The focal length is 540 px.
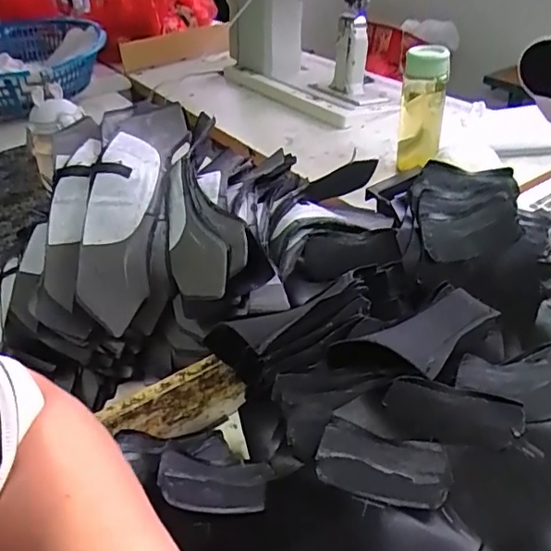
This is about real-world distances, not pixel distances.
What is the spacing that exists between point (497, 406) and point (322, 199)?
0.396 metres

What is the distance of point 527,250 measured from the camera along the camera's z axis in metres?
0.693

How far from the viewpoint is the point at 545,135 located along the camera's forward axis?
46.63 inches

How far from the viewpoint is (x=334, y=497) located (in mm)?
494

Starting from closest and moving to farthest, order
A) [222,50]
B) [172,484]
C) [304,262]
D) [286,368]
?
[172,484] < [286,368] < [304,262] < [222,50]

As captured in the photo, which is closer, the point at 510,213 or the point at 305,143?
the point at 510,213

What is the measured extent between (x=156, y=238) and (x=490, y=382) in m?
0.374

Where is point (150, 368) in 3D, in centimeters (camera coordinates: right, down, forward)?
(-15.4, 11.4, 66.2)

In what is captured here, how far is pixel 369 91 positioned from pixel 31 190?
955mm

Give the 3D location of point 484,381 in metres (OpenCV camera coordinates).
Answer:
(0.201, 0.101, 0.515)

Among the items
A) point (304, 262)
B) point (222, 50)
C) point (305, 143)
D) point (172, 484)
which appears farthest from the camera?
point (222, 50)

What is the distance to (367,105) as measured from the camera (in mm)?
1340

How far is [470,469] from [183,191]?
1.344 ft

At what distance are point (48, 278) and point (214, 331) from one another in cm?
20.1

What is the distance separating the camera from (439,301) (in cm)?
56.8

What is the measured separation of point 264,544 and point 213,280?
0.814ft

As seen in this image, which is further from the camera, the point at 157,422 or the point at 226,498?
the point at 157,422

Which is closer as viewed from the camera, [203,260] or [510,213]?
[203,260]

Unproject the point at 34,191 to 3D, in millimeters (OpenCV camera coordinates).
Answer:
(-486, -169, 1084)

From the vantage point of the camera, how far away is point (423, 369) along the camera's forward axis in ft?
1.586

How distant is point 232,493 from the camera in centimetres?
49.6

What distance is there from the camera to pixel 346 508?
0.486m

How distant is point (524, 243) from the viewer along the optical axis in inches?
27.39
